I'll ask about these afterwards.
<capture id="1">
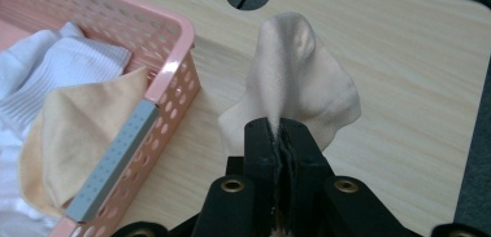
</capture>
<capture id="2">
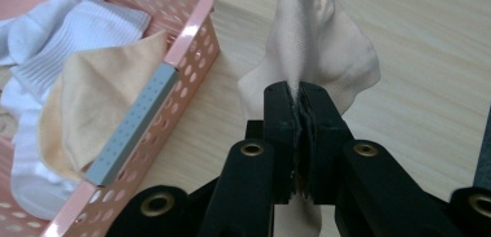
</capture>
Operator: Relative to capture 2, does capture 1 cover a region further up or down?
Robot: Up
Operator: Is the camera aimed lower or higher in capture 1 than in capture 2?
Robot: Higher
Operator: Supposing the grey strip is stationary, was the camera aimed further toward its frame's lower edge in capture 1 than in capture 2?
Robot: No
